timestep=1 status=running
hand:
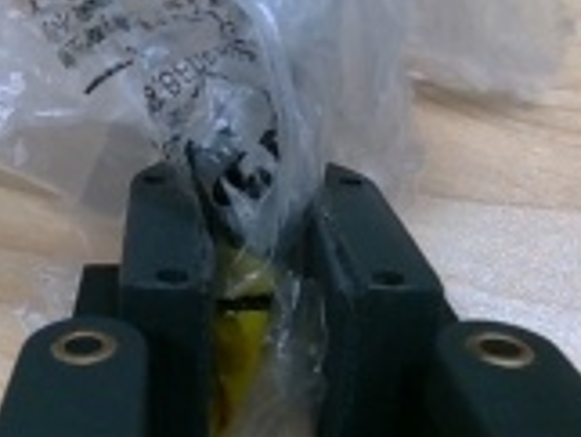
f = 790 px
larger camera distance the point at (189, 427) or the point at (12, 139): the point at (12, 139)
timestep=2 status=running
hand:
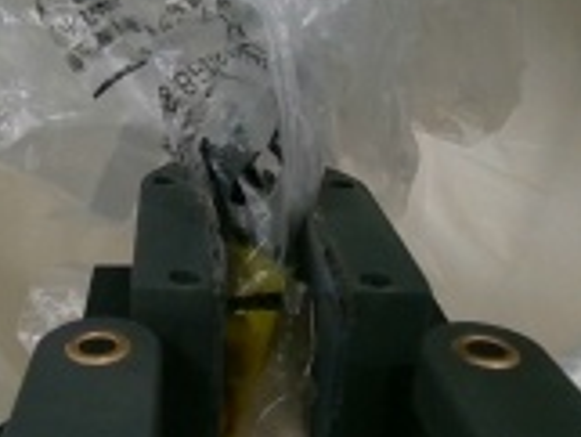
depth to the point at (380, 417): 8.1 cm
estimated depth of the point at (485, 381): 7.1 cm
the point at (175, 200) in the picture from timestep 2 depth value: 9.3 cm
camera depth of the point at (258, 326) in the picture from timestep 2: 9.3 cm
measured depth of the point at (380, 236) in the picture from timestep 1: 8.4 cm
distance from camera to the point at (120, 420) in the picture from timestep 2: 6.2 cm
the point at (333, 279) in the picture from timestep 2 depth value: 8.4 cm
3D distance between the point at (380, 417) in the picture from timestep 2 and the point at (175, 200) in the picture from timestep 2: 3.4 cm
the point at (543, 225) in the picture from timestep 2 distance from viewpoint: 25.5 cm
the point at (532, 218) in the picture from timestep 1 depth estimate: 12.4 cm
